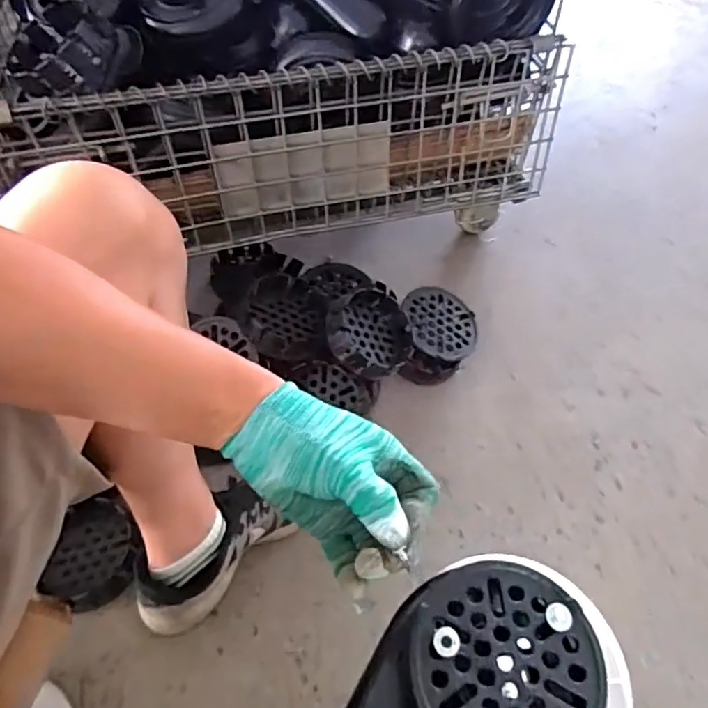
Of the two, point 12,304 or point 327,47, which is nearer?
point 12,304

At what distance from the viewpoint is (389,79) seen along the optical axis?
71.1cm

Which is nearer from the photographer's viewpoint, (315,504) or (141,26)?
(315,504)

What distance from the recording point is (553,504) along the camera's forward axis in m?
0.775

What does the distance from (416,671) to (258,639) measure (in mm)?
359

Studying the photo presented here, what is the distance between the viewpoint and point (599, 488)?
2.576 feet

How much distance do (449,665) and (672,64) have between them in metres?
1.517

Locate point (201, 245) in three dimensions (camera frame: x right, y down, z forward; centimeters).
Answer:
(-23.5, -16.9, 86.7)

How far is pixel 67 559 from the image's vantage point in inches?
29.20

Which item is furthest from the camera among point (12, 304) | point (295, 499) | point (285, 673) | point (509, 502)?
point (509, 502)

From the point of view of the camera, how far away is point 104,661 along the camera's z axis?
2.238 feet

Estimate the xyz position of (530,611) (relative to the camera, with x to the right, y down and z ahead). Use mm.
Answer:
(132, 192, 421)

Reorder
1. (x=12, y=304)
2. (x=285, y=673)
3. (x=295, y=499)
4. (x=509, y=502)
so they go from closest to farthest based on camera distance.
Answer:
(x=12, y=304), (x=295, y=499), (x=285, y=673), (x=509, y=502)

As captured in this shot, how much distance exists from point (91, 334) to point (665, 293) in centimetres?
92.4

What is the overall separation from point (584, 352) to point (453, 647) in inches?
24.52

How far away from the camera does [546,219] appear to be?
1.054 m

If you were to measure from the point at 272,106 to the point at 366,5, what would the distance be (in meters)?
0.239

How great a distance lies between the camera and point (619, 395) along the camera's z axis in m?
0.855

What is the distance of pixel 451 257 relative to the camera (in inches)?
40.47

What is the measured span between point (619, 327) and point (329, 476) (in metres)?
0.739

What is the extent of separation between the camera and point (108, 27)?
68.8cm

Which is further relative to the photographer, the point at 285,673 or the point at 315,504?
the point at 285,673

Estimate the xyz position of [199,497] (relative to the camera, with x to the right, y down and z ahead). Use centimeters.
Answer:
(-16.5, 15.3, 61.0)
